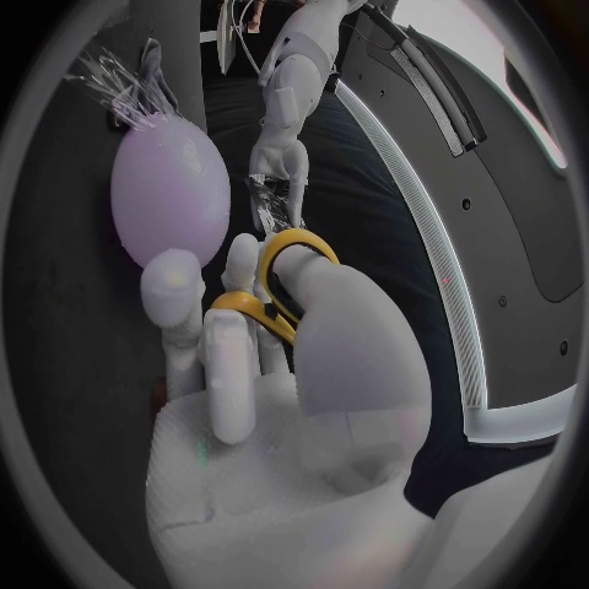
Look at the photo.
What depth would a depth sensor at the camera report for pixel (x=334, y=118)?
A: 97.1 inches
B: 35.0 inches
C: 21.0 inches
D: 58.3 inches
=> D
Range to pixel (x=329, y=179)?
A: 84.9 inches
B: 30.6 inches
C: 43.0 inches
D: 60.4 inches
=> C
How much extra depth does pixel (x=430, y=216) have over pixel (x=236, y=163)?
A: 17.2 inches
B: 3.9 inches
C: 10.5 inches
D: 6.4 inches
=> D
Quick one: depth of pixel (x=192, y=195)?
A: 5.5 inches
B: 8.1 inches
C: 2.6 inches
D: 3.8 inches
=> A
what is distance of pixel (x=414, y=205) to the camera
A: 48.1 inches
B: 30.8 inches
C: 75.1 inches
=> A
